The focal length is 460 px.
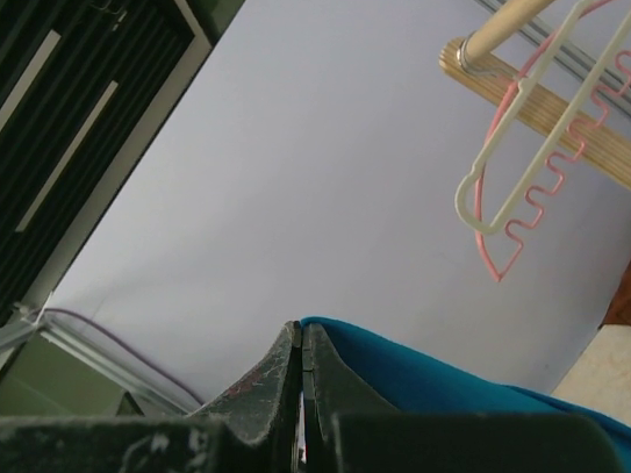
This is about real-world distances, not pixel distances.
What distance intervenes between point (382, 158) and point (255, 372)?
786 millimetres

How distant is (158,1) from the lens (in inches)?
91.55

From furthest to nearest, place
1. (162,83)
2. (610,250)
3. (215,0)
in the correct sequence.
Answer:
(162,83)
(215,0)
(610,250)

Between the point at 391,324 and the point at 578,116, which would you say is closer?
the point at 578,116

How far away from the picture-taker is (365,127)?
0.841 meters

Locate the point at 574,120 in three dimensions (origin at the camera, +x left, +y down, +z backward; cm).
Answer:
(-31.4, -14.1, -55.1)

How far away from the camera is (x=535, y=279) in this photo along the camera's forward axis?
0.889 m

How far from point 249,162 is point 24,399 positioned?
10.497ft

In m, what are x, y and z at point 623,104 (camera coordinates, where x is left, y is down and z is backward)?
(-0.568, -0.244, -0.838)

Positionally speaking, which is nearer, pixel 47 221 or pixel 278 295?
pixel 278 295

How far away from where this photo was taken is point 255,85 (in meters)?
0.834

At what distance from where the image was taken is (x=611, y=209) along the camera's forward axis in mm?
897

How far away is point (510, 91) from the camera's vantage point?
534 millimetres

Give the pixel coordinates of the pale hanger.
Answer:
(465, 203)

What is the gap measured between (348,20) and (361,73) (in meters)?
0.098

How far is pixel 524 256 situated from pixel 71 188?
2.637m

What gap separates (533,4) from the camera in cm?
39.8

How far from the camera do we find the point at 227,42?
2.725ft
